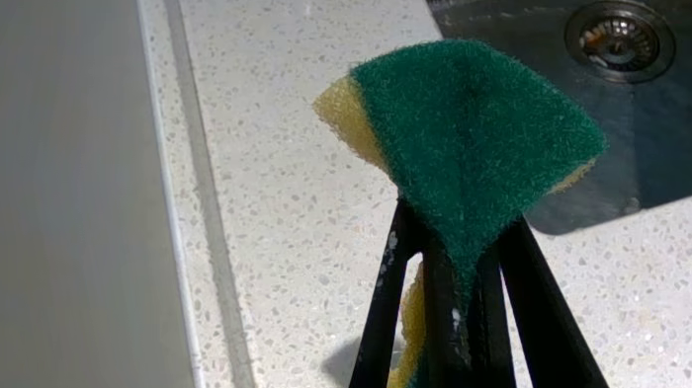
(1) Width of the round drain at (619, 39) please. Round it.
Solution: 12 centimeters.
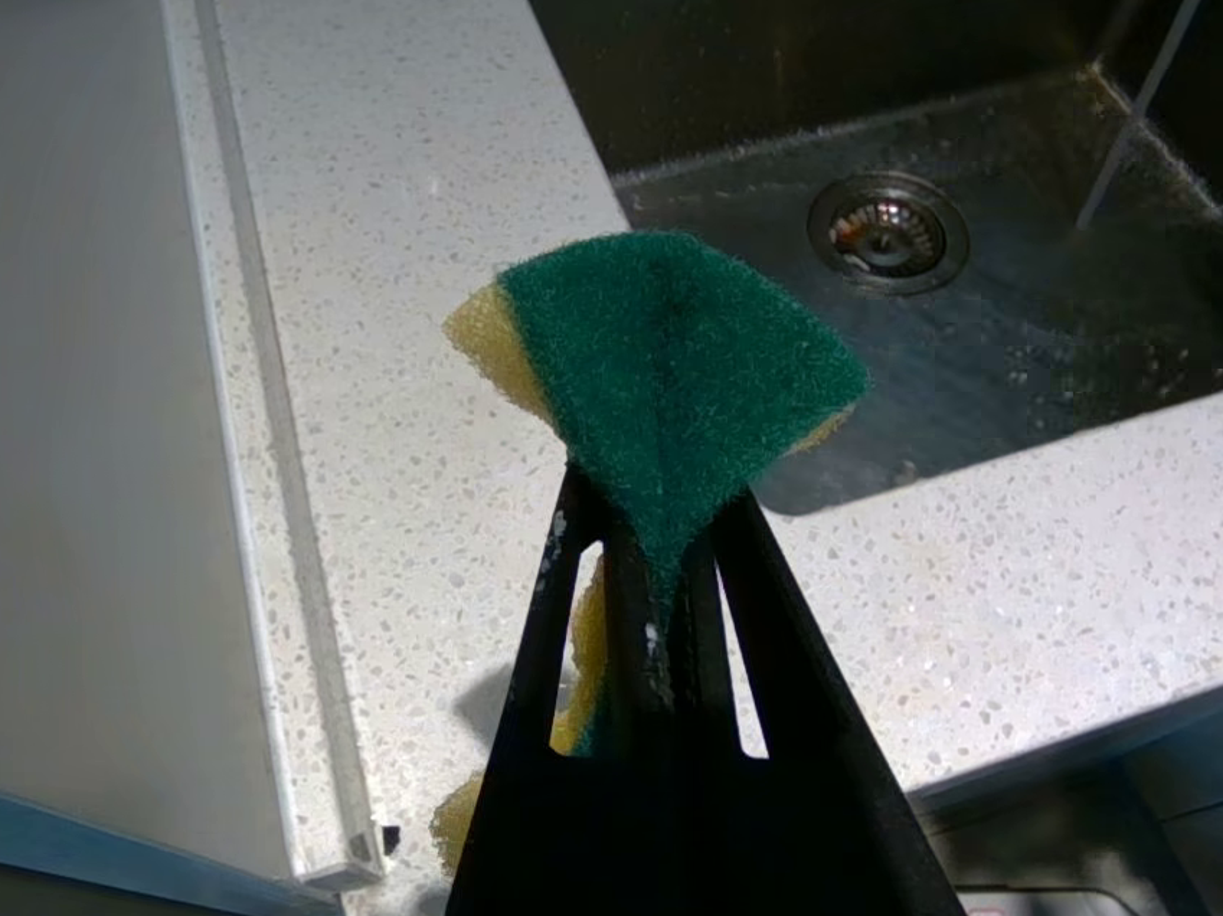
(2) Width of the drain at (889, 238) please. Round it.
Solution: 12 centimeters.
